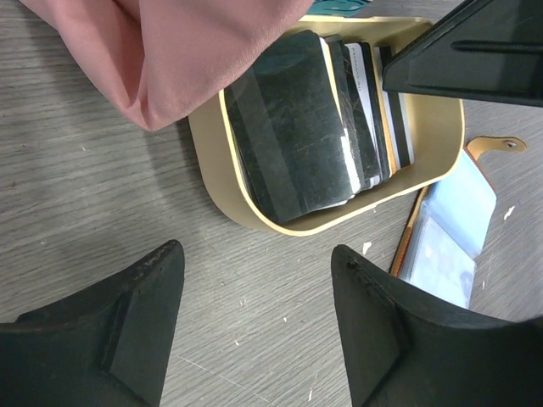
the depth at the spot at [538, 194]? 0.45 meters
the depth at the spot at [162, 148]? 0.18 meters
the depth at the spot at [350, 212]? 0.19 meters
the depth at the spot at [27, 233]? 0.14 meters
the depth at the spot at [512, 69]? 0.17 meters
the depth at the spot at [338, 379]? 0.25 meters
